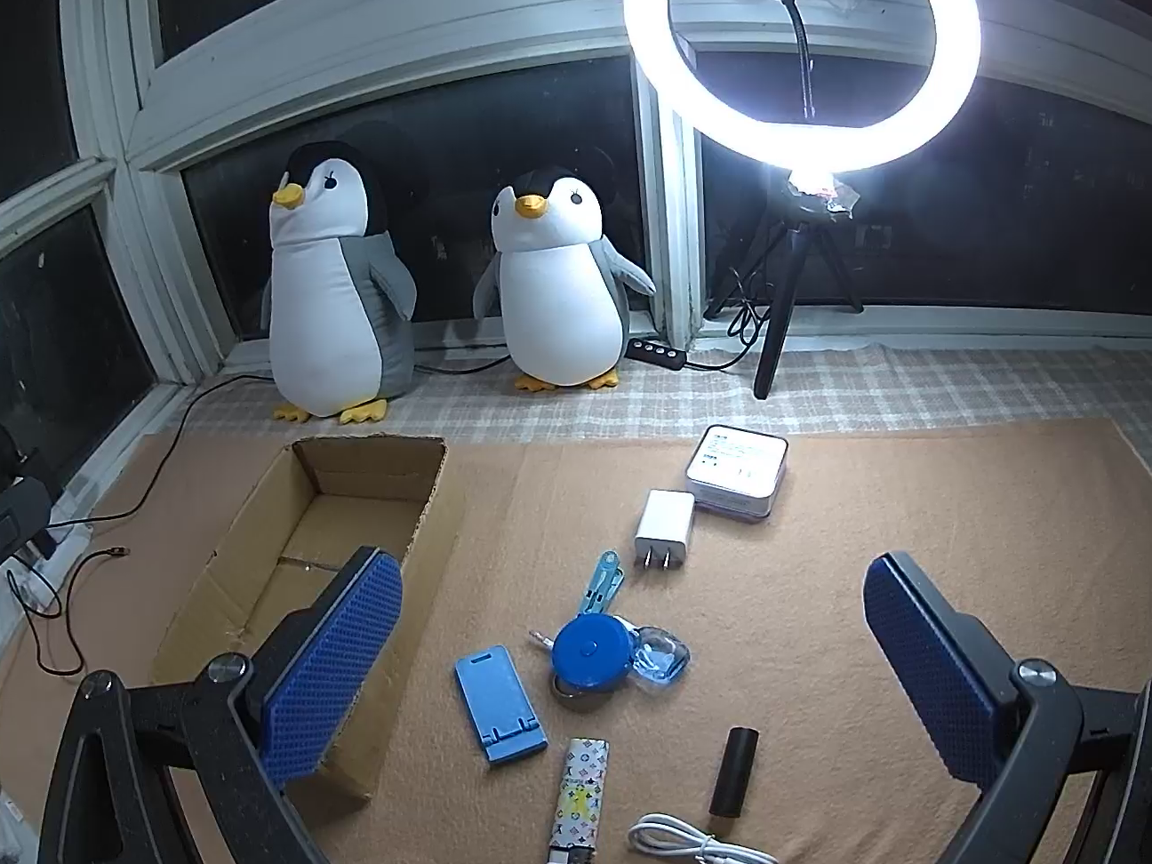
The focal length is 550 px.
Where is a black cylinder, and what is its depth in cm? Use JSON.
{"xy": [740, 754], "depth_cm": 24.1}
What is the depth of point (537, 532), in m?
0.40
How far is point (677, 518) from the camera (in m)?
0.37
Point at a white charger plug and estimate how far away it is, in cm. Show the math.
Pixel: (660, 545)
Opposite edges: (657, 566), (669, 491)
Apparent size = √((669 − 657)² + (566 − 491)²) = 76 px
Real size ≈ 5.5 cm
Depth = focal length × real size / apparent size = 550 × 5.5 / 76 = 39.8 cm
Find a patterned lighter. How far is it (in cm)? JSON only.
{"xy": [581, 789], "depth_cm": 23.3}
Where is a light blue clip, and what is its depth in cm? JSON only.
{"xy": [606, 581], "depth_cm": 33.5}
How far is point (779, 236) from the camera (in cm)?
49.1
